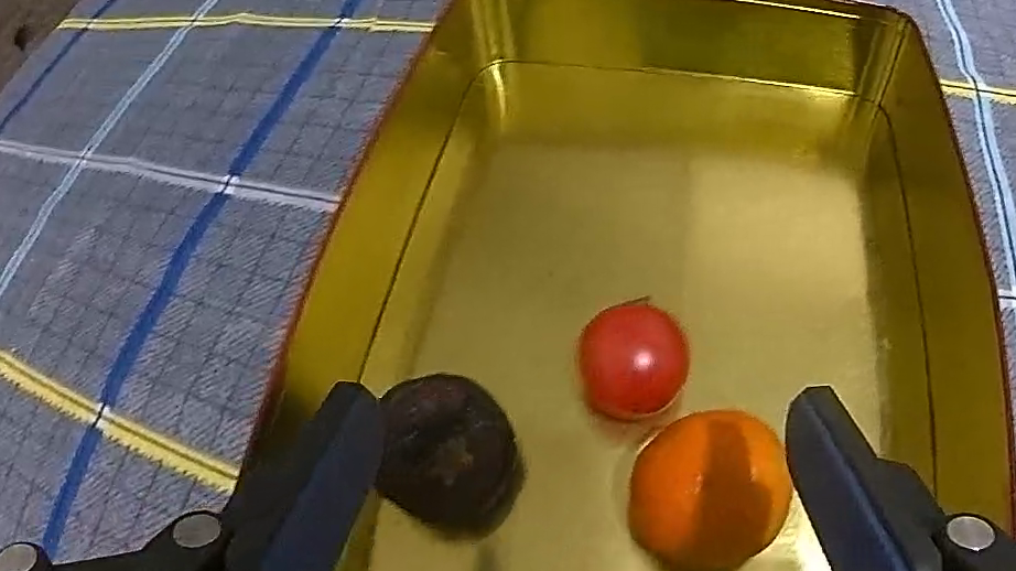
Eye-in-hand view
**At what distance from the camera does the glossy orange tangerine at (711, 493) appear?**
143 millimeters

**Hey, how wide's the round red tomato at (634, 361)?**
30 millimeters

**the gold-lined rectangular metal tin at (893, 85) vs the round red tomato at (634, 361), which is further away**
The gold-lined rectangular metal tin

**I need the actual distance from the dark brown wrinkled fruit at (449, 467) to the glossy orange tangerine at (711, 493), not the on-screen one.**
63 millimeters

